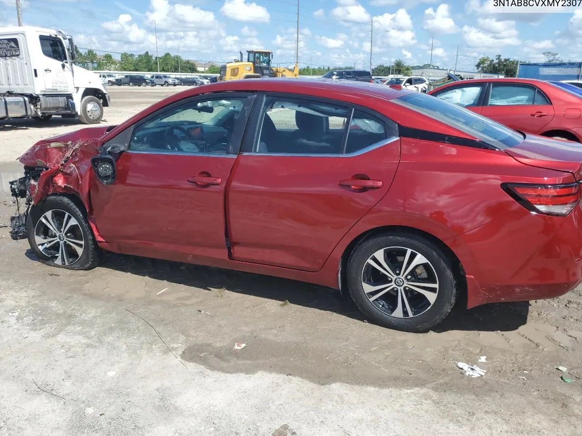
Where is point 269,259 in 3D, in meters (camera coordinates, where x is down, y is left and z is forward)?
(0.31, 0.16, 3.78)

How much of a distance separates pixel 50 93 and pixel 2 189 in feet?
31.6

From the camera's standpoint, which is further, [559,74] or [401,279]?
[559,74]

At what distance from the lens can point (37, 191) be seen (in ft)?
15.4

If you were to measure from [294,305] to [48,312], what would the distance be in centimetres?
193

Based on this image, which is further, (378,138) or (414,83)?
(414,83)

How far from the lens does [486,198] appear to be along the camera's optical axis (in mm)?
3035

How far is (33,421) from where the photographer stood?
2.70 meters

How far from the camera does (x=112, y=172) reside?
165 inches

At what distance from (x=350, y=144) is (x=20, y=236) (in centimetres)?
426

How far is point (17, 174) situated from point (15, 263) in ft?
16.7

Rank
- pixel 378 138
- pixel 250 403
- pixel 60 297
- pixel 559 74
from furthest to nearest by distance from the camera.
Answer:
pixel 559 74 > pixel 60 297 > pixel 378 138 > pixel 250 403

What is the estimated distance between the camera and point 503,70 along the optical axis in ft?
194

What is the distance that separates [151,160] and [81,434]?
6.97 feet

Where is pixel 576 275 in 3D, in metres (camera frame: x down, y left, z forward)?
(0.36, -1.78, 3.11)

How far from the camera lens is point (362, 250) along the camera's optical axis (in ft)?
11.3

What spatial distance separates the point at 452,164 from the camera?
10.3 feet

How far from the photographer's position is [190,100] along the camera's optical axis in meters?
4.00

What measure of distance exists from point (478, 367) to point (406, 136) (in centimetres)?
155

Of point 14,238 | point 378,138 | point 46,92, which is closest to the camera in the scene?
point 378,138

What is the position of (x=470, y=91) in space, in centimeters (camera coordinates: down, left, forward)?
(-220, -311, 868)

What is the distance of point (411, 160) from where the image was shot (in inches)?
127

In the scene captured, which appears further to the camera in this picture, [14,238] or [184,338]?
[14,238]
